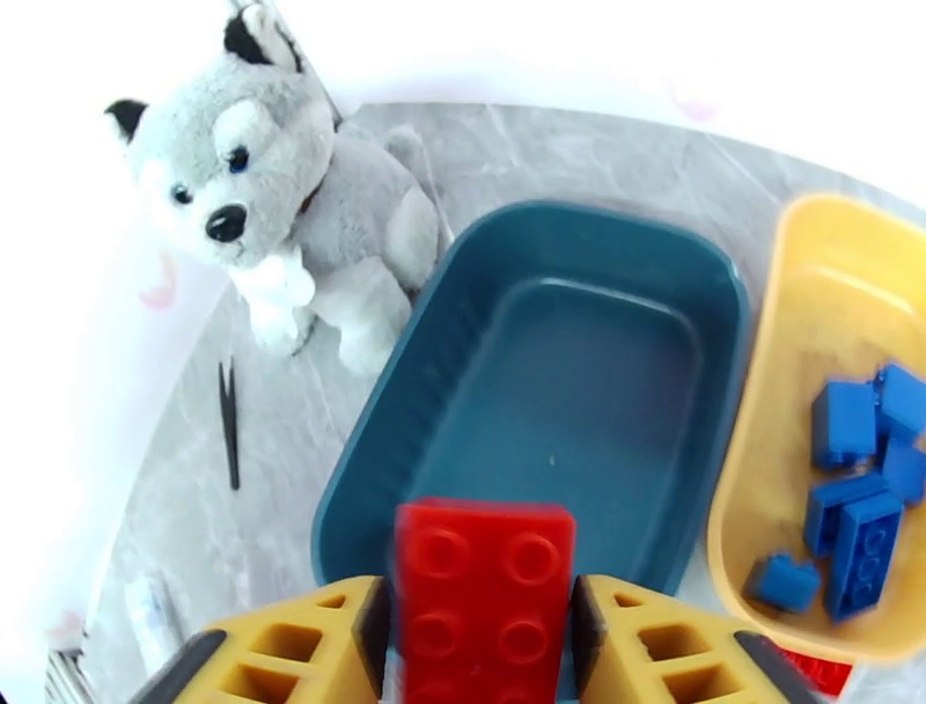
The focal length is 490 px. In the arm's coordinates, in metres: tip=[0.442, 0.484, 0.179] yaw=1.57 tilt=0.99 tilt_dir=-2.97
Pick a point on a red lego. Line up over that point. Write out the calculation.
Red lego: pixel (484, 585)
Where the gripper would land: (486, 597)
Error right in the image ≈ 0.003 m
Error up in the image ≈ 0.002 m
Image right, in the arm's axes = (cos(yaw), sin(yaw)) = (cos(1.57), sin(1.57)) = (0.001, 1.000)
Image up, in the arm's axes = (-sin(yaw), cos(yaw)) = (-1.000, 0.001)
Move = error right * image right + error up * image up = 0.003 * (0.001, 1.000) + 0.002 * (-1.000, 0.001) = (-0.002, 0.003) m
New position = tip + move = (0.442, 0.484) + (-0.002, 0.003) = (0.440, 0.487) m
Distance to move = sqrt((-0.002)^2 + 0.003^2) = 0.004 m
Lined up to begin with (within 0.02 m)? 0.004 < 0.02, so yes
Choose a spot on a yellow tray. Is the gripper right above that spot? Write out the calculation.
Yellow tray: pixel (844, 312)
Where the gripper would land: (486, 597)
Error right in the image ≈ 0.202 m
Error up in the image ≈ 0.139 m
Image right, in the arm's axes = (cos(yaw), sin(yaw)) = (cos(1.57), sin(1.57)) = (0.001, 1.000)
Image up, in the arm's axes = (-sin(yaw), cos(yaw)) = (-1.000, 0.001)
Move = error right * image right + error up * image up = 0.202 * (0.001, 1.000) + 0.139 * (-1.000, 0.001) = (-0.139, 0.202) m
New position = tip + move = (0.442, 0.484) + (-0.139, 0.202) = (0.303, 0.686) m
Distance to move = sqrt((-0.139)^2 + 0.202^2) = 0.245 m
Lined up (within 0.02 m)? 0.245 >= 0.02, so no
